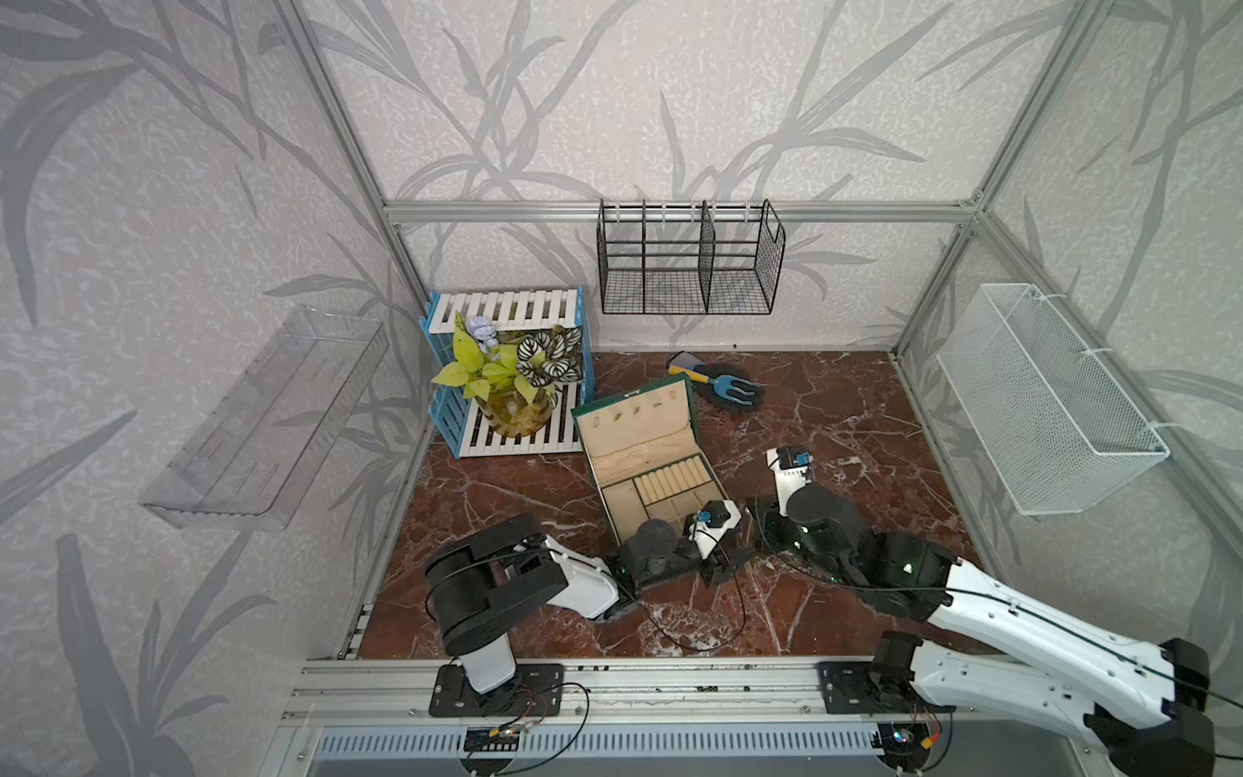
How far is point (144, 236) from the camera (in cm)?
53.2
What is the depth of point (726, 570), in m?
0.714
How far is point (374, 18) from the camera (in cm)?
73.4
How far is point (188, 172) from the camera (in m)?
0.584
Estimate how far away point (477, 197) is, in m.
0.956
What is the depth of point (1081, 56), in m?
0.742
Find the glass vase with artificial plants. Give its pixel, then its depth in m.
(513, 377), 0.849 m
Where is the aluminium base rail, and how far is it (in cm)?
(617, 717), 73.4 cm
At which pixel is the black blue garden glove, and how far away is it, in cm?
(682, 360), 119.8 cm
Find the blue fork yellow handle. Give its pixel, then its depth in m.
(724, 386), 1.120 m
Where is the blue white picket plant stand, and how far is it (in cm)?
(511, 371), 85.1 cm
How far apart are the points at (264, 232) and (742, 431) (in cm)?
91.5
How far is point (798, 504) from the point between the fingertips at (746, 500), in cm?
19.5
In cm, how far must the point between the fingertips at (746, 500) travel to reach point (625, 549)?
20.9
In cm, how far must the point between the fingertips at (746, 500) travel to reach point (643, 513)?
23.0
